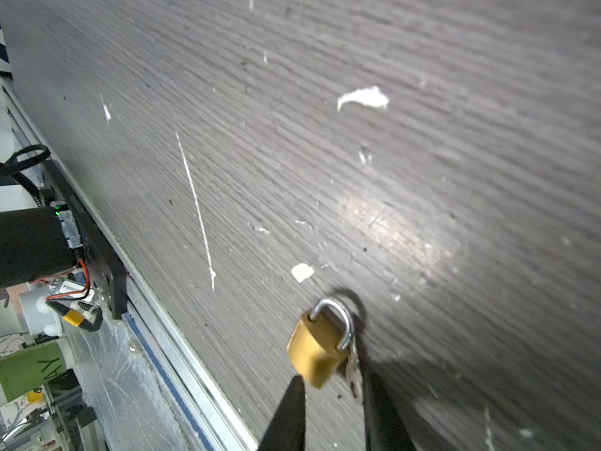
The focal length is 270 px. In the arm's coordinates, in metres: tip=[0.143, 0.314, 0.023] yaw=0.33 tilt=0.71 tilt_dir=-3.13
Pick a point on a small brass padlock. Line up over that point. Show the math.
Small brass padlock: pixel (317, 348)
Spot straight below the gripper: (348, 373)
Gap right in the image ≈ -0.005 m
Gap up in the image ≈ 0.013 m
Image right, in the arm's axes = (cos(yaw), sin(yaw)) = (cos(0.33), sin(0.33)) = (0.946, 0.324)
Image up, in the arm's axes = (-sin(yaw), cos(yaw)) = (-0.324, 0.946)
Move = gap right × image right + gap up × image up = -0.005 × (0.946, 0.324) + 0.013 × (-0.324, 0.946) = (-0.009, 0.011) m
Goal = tip + move = (0.143, 0.314) + (-0.009, 0.011) = (0.134, 0.325) m
Length of the move = √((-0.009)² + 0.011²) = 0.014 m
Lined up already (within 0.02 m)? 0.014 < 0.02, so yes
